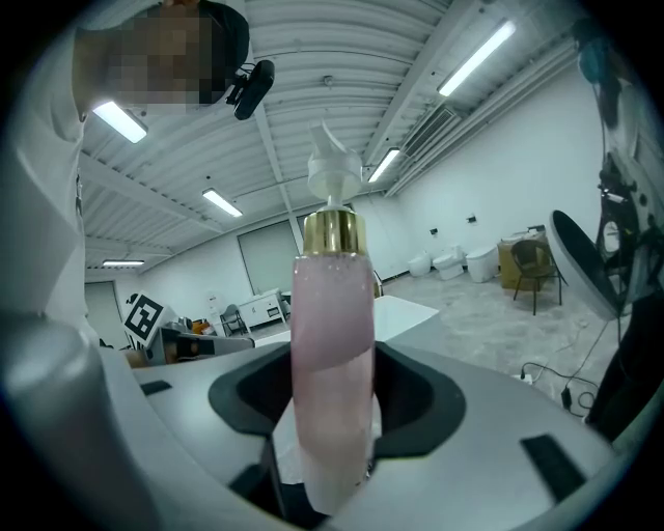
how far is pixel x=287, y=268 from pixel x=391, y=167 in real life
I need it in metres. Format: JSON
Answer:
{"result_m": 3.9}
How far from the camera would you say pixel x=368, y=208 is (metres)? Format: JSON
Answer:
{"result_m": 4.7}
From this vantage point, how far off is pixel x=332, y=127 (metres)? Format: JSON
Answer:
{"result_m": 1.9}
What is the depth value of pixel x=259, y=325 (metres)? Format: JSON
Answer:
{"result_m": 4.1}
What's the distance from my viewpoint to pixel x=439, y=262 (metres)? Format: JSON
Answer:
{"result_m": 3.0}
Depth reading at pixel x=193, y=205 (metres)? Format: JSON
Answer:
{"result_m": 2.4}
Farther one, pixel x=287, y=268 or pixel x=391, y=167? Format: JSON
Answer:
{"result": "pixel x=287, y=268"}
